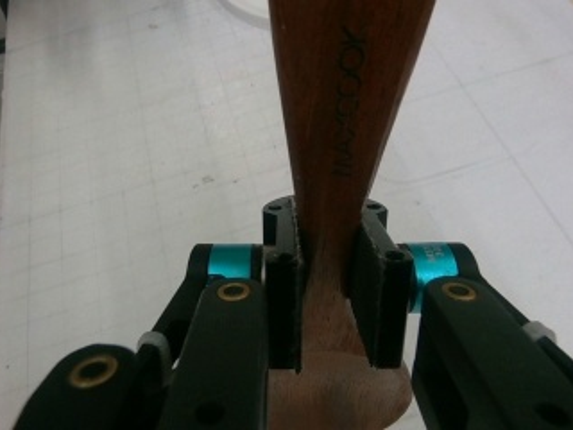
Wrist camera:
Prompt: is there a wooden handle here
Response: Yes

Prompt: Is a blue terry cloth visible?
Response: No

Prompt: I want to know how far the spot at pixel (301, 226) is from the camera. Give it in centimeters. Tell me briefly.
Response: Its depth is about 9.0 centimeters.

